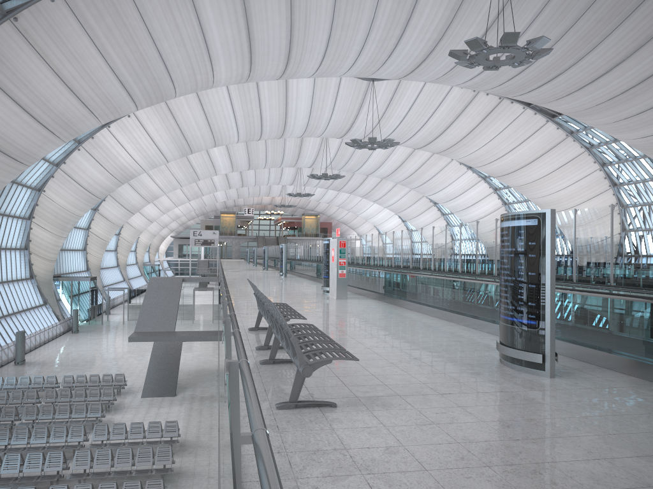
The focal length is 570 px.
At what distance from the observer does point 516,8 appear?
87.7 ft

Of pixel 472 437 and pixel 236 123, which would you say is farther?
pixel 236 123

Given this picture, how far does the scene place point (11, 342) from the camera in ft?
107

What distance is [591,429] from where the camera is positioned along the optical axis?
4422mm

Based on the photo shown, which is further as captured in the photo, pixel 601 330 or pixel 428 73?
pixel 428 73

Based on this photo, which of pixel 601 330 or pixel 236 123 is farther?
pixel 236 123

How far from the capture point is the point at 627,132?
3576 cm

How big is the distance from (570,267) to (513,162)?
138ft

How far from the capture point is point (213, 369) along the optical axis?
30579 mm

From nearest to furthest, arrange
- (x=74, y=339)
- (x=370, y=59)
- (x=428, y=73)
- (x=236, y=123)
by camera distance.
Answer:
1. (x=370, y=59)
2. (x=428, y=73)
3. (x=74, y=339)
4. (x=236, y=123)

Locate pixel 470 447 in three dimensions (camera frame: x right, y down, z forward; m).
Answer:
(1.01, 1.43, 3.97)

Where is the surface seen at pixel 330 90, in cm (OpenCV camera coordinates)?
(26, -1165, 4259)

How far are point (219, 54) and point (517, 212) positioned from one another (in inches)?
925

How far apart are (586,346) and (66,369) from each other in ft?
95.6

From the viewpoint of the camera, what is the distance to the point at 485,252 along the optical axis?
1348 cm

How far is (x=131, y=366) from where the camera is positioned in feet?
102

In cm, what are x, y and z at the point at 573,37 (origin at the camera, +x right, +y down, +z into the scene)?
(1237, -1036, 2832)

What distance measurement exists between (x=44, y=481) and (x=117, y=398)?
9875mm

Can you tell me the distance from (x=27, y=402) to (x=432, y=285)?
17.4 meters

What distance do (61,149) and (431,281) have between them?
33.8 m

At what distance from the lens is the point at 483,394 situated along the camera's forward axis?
5505 millimetres

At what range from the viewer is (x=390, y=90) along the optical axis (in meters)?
43.1

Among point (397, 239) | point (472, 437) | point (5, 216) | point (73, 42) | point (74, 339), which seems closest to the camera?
point (472, 437)
